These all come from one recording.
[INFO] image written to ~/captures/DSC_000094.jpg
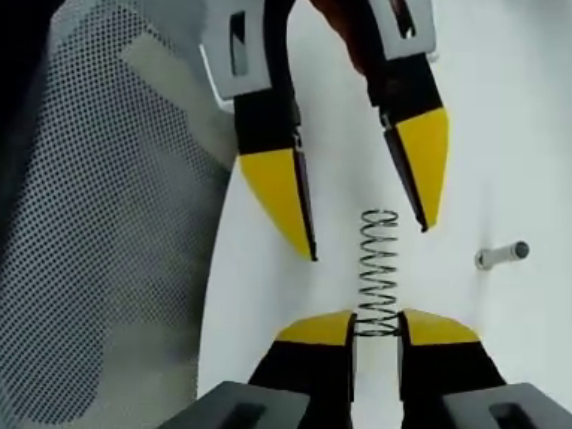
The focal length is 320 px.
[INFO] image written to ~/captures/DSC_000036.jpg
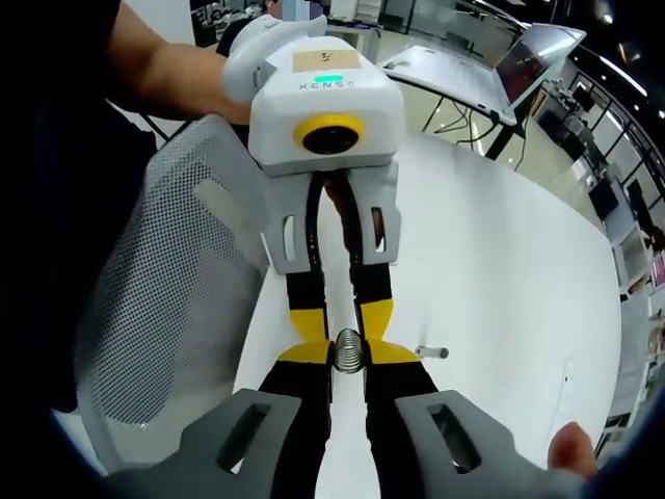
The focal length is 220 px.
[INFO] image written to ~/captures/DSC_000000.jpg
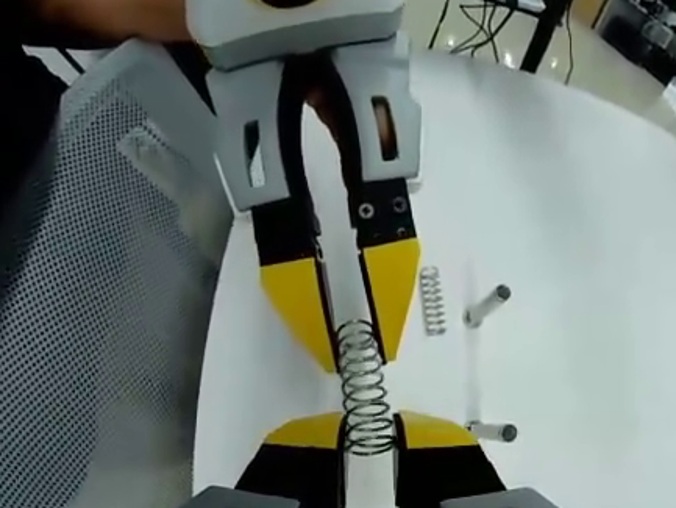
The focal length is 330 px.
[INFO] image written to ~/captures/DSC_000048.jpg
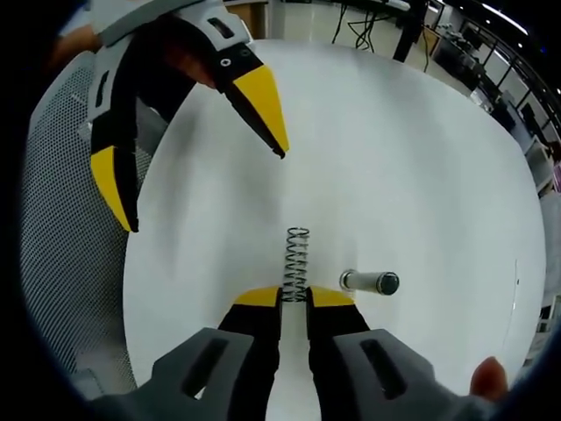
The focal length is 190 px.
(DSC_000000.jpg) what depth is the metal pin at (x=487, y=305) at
8 inches.
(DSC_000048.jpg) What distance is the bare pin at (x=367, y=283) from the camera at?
3 inches.
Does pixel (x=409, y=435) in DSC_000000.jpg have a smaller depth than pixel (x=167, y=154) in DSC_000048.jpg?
Yep.
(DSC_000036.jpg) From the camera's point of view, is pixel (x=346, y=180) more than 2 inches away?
Yep.
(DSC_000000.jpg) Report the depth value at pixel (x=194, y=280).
12 inches.
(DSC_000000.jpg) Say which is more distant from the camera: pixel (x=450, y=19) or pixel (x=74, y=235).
Pixel (x=450, y=19).
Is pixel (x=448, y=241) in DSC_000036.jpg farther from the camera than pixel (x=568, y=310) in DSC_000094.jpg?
Yep.
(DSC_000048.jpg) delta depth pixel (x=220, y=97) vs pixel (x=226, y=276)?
3 inches.
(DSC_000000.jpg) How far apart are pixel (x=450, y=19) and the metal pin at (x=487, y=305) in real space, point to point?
86 inches.
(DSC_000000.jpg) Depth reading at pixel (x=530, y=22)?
88 inches.
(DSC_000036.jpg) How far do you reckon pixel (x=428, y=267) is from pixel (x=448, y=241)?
2 inches.
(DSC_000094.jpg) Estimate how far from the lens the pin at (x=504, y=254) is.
6 inches.
